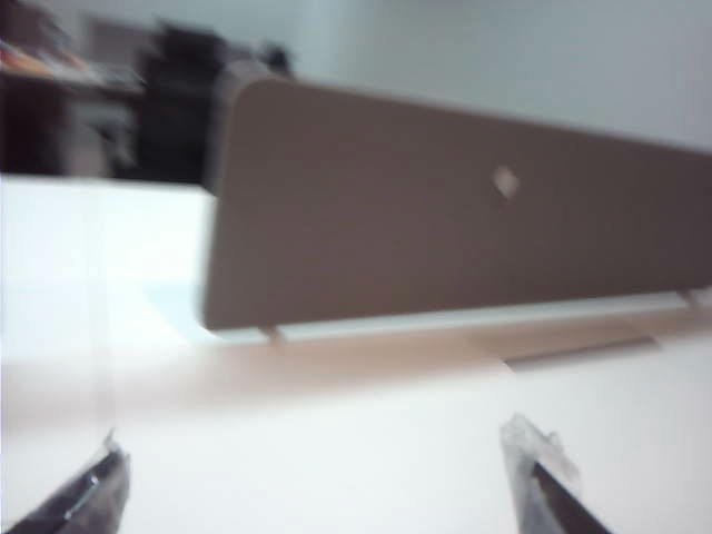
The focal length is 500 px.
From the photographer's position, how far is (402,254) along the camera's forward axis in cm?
70.8

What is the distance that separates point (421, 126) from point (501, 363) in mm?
362

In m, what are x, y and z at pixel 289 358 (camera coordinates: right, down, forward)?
(-0.097, 0.116, 0.649)

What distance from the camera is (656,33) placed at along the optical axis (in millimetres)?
1439

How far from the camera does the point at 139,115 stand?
8.623 ft

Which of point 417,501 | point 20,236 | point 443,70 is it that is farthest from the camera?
point 443,70

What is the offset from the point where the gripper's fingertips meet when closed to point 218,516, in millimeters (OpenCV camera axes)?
(-111, 166, 322)

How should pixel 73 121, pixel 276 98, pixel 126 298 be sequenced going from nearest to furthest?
pixel 276 98, pixel 126 298, pixel 73 121

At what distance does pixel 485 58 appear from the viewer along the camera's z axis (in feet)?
6.97

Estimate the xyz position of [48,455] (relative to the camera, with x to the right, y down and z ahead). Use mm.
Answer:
(-276, 163, 441)

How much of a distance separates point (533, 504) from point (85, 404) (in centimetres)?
52.6

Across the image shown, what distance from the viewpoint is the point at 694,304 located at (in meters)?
1.16

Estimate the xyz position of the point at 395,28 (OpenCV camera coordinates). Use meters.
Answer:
(0.166, -1.327, 2.803)

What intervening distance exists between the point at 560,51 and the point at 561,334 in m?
1.29

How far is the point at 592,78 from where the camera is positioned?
1.65 metres

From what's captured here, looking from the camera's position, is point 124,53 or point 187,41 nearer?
point 187,41

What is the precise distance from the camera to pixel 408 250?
0.71 meters

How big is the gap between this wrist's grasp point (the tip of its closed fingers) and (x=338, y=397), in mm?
512

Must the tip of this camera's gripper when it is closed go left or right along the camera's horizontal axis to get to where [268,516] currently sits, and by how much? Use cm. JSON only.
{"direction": "left", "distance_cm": 7.2}

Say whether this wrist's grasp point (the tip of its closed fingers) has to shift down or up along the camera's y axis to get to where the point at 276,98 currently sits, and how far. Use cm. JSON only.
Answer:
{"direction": "up", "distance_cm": 21.6}

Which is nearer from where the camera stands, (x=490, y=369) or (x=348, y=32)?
(x=490, y=369)

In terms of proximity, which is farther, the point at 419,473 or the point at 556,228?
the point at 556,228

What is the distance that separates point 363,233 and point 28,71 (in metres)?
3.28

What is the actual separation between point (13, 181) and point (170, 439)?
872mm

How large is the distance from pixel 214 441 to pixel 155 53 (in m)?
2.57

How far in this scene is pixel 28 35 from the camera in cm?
312.4

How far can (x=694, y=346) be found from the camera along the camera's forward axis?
93.7cm
